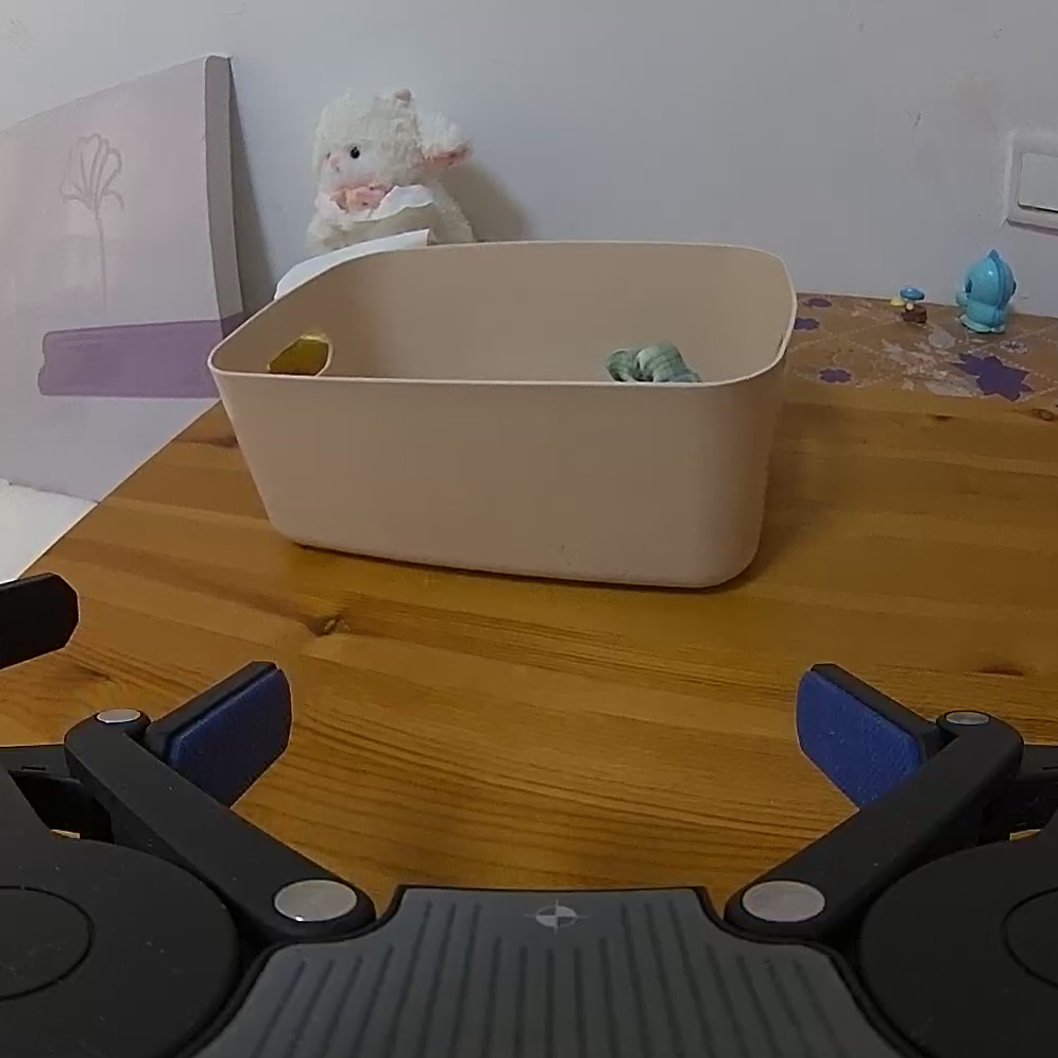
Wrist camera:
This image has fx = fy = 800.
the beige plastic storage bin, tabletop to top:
119 mm
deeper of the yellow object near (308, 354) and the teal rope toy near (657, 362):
The yellow object
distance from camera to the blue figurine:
594 mm
